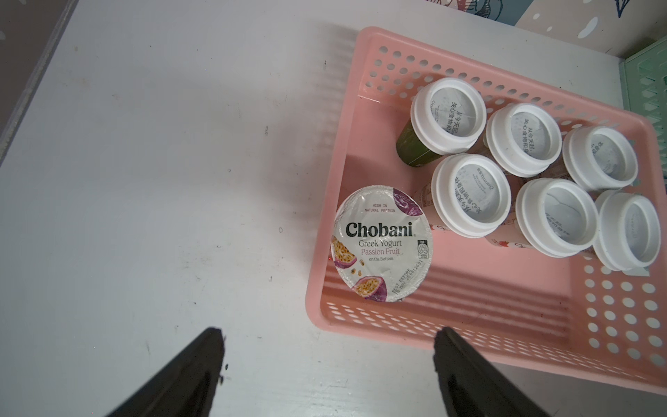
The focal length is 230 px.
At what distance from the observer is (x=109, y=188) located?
0.237 metres

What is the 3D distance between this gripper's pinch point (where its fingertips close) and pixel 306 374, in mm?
173

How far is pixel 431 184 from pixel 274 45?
0.836 ft

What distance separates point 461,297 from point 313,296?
19.3 centimetres

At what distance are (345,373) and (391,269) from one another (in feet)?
0.380

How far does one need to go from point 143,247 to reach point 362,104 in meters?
0.283

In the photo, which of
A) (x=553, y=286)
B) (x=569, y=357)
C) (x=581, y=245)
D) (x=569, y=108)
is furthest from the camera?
(x=553, y=286)

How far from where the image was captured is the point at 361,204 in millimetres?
212

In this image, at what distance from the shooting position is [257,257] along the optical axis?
245mm

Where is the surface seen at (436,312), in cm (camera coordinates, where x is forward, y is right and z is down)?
(25.9, 11.8, 11.3)

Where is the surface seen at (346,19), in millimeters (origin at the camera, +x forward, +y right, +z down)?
(328, 23, -241)

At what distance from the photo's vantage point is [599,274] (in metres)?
0.274

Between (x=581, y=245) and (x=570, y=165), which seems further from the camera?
(x=570, y=165)

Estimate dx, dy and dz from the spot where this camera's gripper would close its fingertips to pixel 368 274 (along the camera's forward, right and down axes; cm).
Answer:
(10.7, 3.3, 0.7)

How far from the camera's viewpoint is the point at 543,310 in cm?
28.0

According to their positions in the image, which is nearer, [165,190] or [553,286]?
[165,190]

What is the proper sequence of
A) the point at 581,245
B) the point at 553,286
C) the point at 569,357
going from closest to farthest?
the point at 581,245 < the point at 569,357 < the point at 553,286

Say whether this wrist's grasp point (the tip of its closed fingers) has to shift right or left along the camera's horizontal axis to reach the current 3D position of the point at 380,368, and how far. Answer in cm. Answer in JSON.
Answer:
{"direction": "right", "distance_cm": 5.2}

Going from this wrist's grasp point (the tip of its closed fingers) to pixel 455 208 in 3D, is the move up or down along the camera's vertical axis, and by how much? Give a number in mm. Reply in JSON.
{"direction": "up", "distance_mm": 46}

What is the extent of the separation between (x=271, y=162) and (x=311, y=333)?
0.580 ft

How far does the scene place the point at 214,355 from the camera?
0.089 meters

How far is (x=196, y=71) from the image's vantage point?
0.278 meters

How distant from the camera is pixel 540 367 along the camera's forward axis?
0.635ft

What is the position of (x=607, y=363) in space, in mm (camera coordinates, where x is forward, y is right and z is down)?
(244, 289, 156)

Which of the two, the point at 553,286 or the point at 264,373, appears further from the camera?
the point at 553,286

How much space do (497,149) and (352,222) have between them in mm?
160

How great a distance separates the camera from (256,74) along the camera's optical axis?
288 mm
